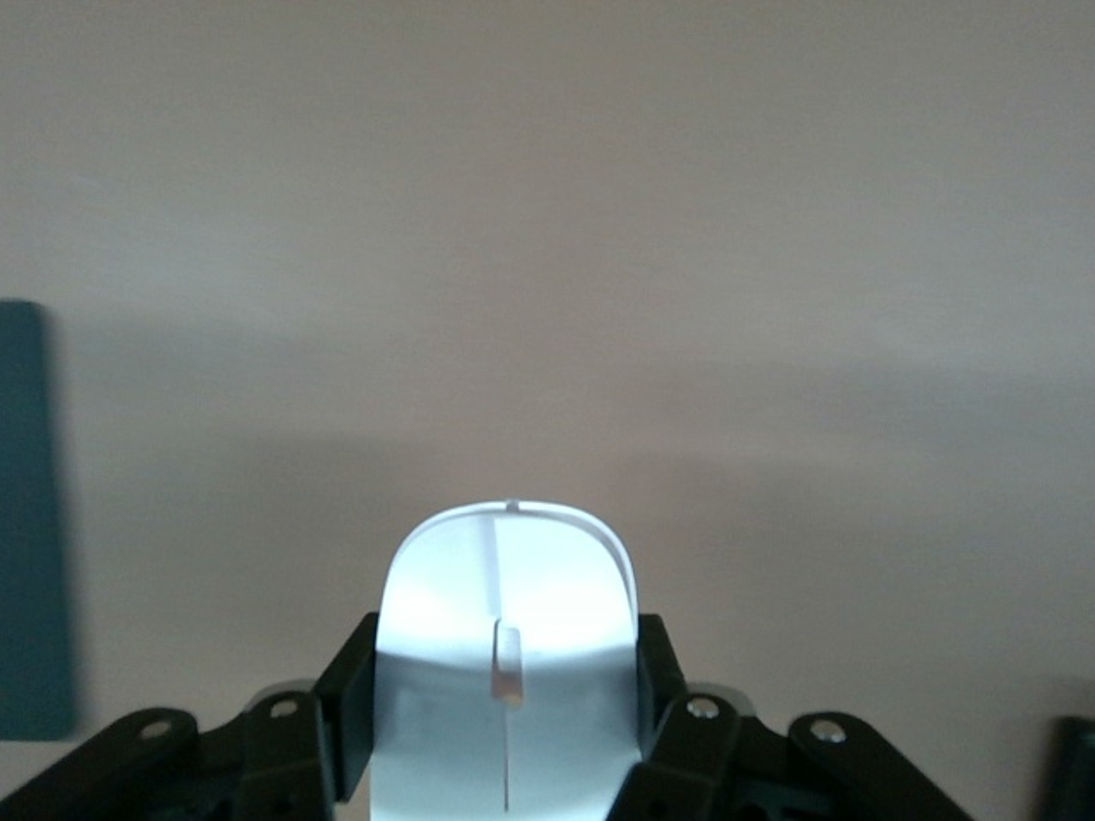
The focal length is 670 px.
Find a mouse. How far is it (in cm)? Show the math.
Pixel: (505, 635)
Endpoints: (377, 660), (635, 660)
Size in the image = 635 − 377 = 258 px
Actual size ≈ 5.4 cm
Depth = focal length × actual size / size in the image = 670 × 5.4 / 258 = 14.0 cm
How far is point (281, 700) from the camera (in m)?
0.115
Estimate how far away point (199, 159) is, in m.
0.282
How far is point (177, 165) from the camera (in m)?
0.282
